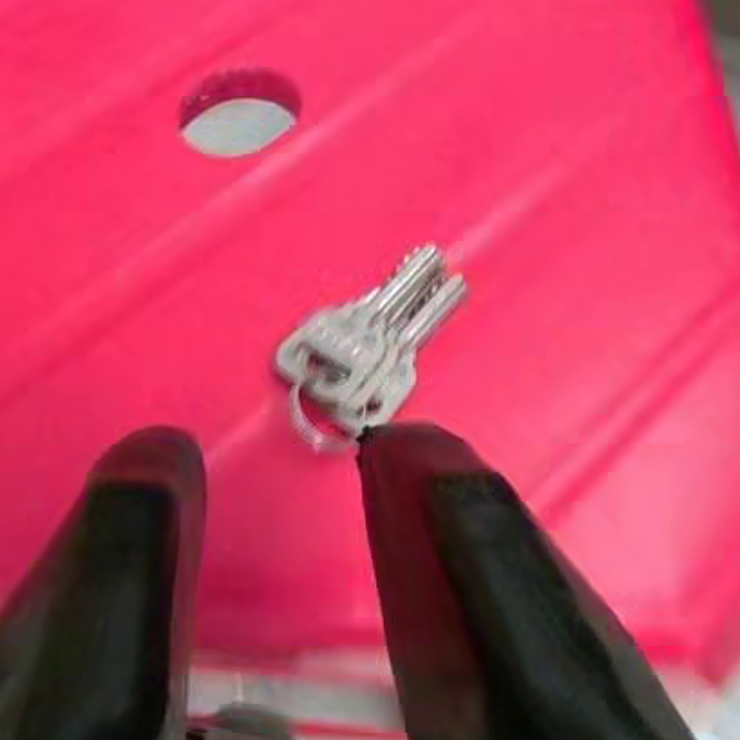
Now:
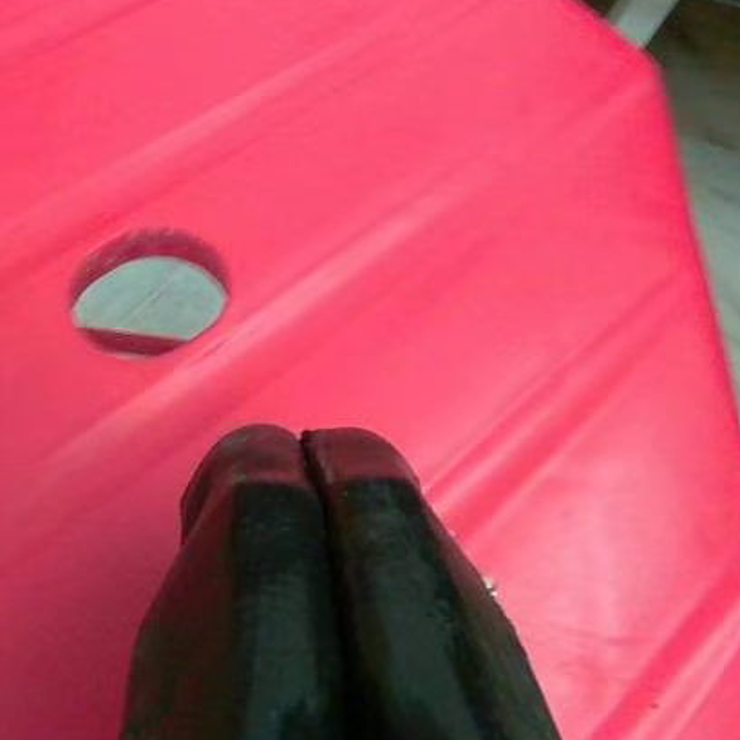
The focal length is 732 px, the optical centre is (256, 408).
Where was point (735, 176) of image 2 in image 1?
out of view
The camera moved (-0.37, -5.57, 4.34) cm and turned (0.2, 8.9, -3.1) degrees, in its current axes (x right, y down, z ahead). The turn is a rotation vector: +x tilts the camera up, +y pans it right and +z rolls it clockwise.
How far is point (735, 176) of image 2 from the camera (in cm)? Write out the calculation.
Same point in image 1: out of view, so can't triangulate
Depth by eye ≈ 82.3 cm
